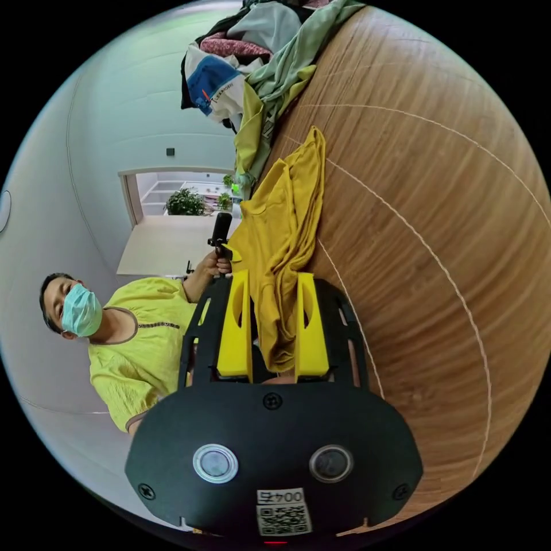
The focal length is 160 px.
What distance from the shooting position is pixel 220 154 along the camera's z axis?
1.702 m

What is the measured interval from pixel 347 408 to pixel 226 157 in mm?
2509

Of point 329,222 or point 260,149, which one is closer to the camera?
point 329,222

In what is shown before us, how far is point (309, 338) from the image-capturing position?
7.2cm

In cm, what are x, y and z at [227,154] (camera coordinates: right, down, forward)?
(-66.1, -167.5, 172.0)

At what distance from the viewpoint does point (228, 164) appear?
1850 millimetres

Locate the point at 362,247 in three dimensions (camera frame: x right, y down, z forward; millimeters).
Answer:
(65, -23, 108)

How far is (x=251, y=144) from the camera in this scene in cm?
38.9

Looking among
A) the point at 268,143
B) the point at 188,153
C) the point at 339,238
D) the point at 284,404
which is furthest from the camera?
the point at 188,153

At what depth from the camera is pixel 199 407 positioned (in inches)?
1.59

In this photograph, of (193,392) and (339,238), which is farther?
(339,238)

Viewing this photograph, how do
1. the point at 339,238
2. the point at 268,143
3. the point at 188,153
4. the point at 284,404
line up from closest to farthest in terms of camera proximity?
the point at 284,404
the point at 339,238
the point at 268,143
the point at 188,153

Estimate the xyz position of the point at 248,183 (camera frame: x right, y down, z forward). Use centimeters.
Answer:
(-10.4, -35.3, 53.4)

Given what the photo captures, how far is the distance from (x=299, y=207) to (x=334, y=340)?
15.8 cm

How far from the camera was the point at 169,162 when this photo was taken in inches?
60.90

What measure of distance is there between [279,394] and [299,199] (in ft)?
0.634

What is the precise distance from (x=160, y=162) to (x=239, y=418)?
2687mm

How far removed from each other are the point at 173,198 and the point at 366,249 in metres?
3.710

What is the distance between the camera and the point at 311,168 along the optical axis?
6.33 inches

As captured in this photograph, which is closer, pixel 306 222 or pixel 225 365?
pixel 225 365

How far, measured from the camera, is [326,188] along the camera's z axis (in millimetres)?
145

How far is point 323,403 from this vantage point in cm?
4.3

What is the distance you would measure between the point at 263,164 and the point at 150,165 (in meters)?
2.297
